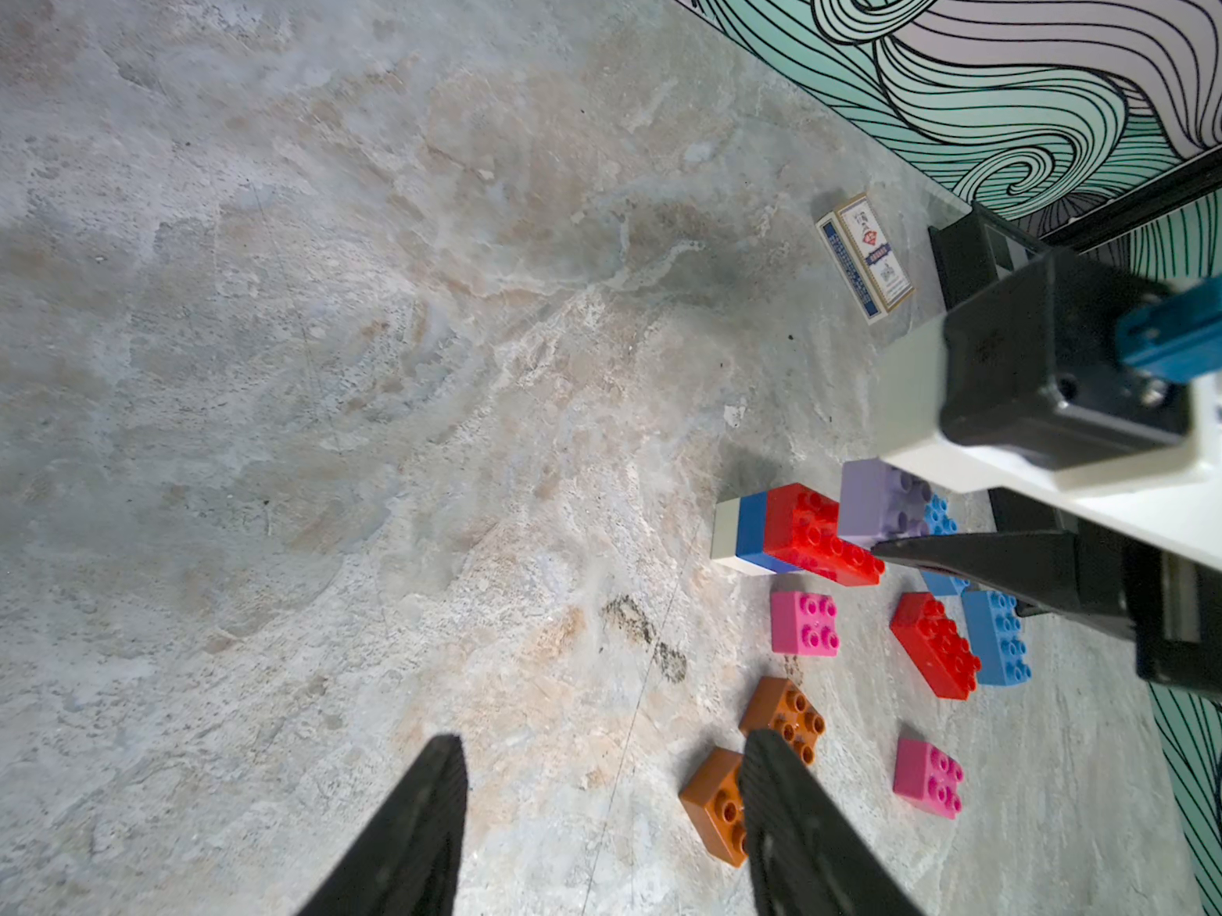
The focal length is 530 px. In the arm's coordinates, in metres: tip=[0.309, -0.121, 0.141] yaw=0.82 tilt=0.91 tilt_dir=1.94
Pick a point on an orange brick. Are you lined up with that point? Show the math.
Orange brick: pixel (714, 799)
Spot straight below the gripper: (432, 692)
Gap right in the picture ≈ 0.129 m
Gap up in the picture ≈ -0.048 m
Picture right, in the arm's axes = (cos(yaw), sin(yaw)) = (cos(0.82), sin(0.82)) = (0.682, 0.731)
Picture up, in the arm's axes = (-sin(yaw), cos(yaw)) = (-0.731, 0.682)
Move = gap right × picture right + gap up × picture up = 0.129 × (0.682, 0.731) + (-0.048) × (-0.731, 0.682) = (0.123, 0.062) m
New position = tip + move = (0.309, -0.121) + (0.123, 0.062) = (0.432, -0.059) m
Length of the move = √(0.123² + 0.062²) = 0.138 m
Lined up (within 0.02 m)? 0.138 ≥ 0.02, so no
